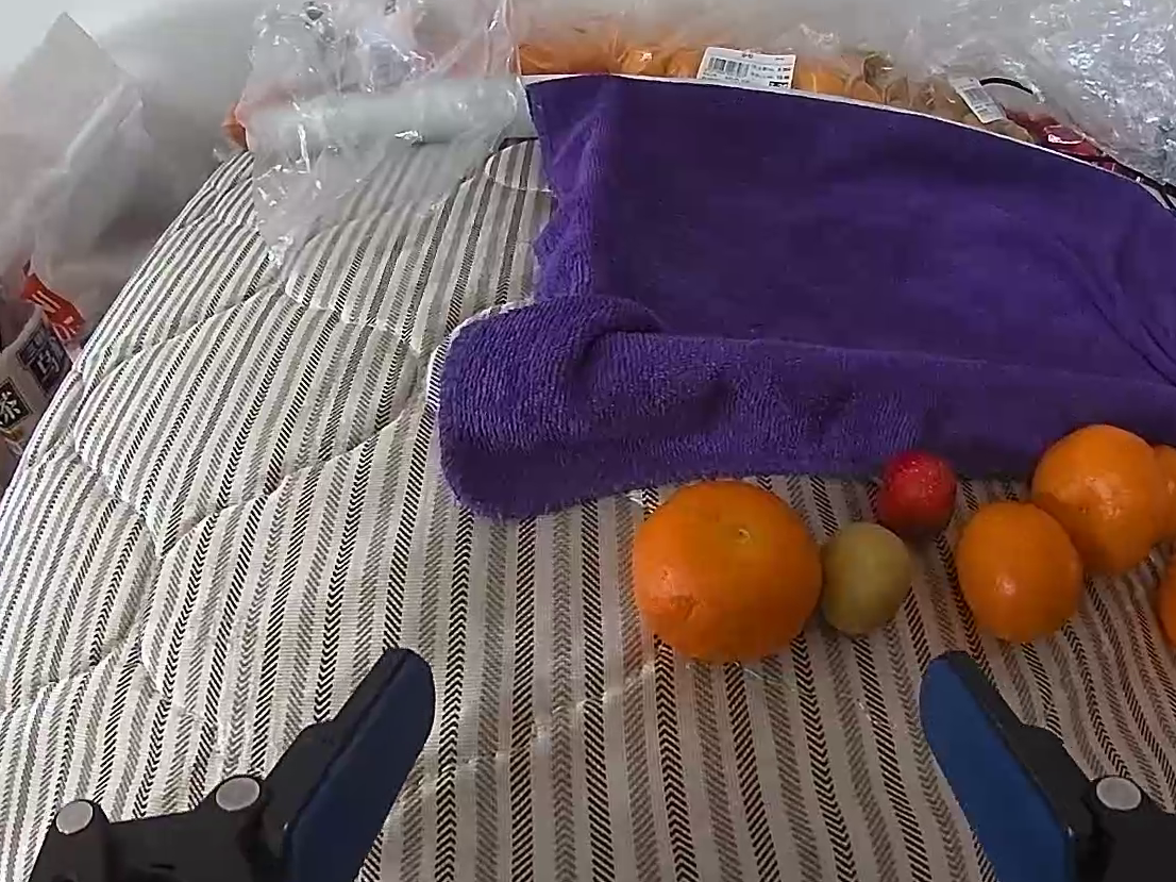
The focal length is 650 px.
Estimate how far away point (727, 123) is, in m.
0.28
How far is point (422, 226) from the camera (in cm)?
24.6
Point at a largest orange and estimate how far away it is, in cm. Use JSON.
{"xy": [726, 570], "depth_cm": 12.7}
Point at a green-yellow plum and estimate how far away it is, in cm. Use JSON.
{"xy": [864, 579], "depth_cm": 13.9}
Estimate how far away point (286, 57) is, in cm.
21.0
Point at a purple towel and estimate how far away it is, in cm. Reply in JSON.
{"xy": [859, 292], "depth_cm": 22.8}
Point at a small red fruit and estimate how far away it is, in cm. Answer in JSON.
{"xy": [914, 494], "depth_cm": 15.6}
